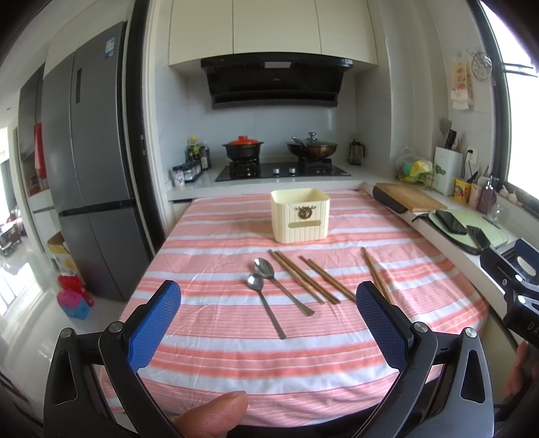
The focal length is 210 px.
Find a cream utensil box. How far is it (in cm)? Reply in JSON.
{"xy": [300, 212], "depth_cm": 56.8}
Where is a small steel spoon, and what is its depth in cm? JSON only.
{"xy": [255, 280], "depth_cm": 45.9}
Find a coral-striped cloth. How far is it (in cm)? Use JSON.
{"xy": [221, 344], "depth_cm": 31.1}
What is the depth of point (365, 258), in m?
0.514
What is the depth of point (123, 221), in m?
0.968
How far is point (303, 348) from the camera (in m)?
0.299
